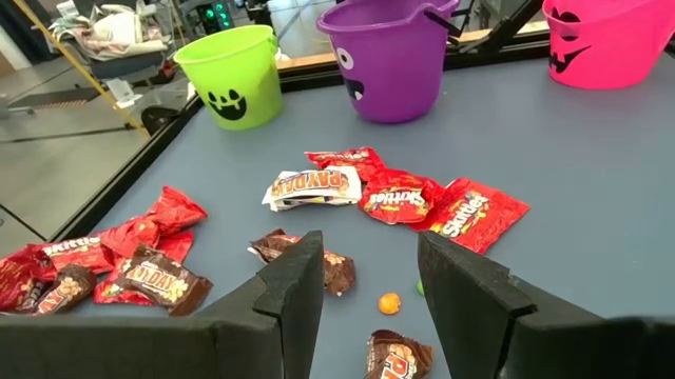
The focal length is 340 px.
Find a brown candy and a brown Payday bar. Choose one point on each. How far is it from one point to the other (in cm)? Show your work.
Brown candy: at (399, 357), depth ~ 20.0 cm
Brown Payday bar: at (153, 275), depth ~ 29.2 cm
Offset across the image ~ 19.7 cm
Depth offset = 29.2 - 20.0 = 9.2 cm
Total distance = sqrt(offset across the image**2 + depth offset**2) = sqrt(19.7**2 + 9.2**2) = 21.7 cm
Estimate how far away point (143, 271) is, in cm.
29.7
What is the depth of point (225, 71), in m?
0.45
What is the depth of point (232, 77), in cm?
46.0
